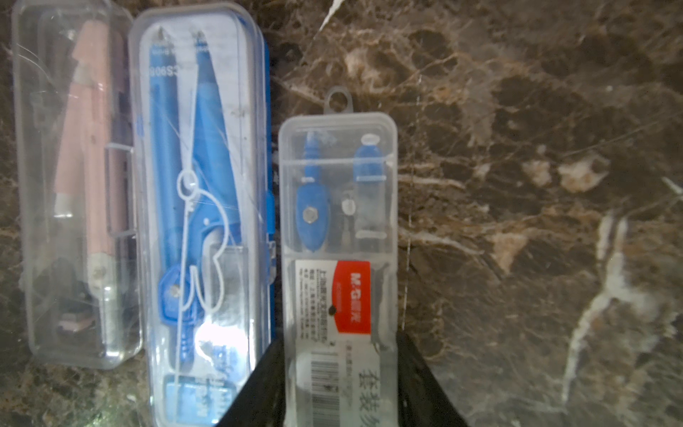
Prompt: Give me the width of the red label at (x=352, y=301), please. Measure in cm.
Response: 1.3

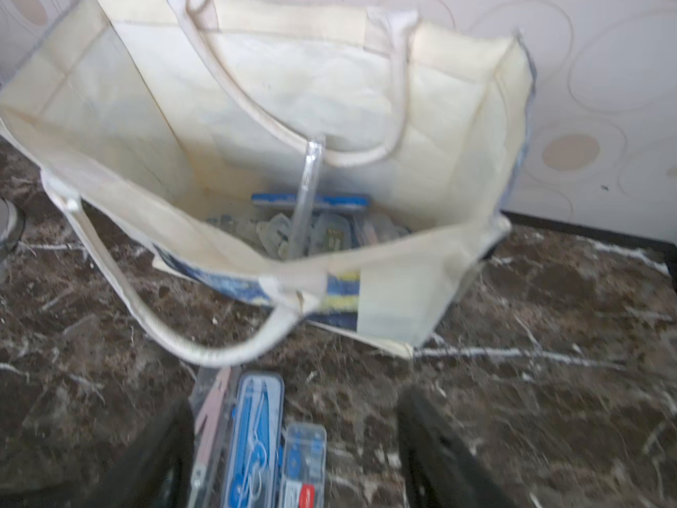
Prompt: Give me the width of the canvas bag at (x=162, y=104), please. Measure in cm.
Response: 27.9

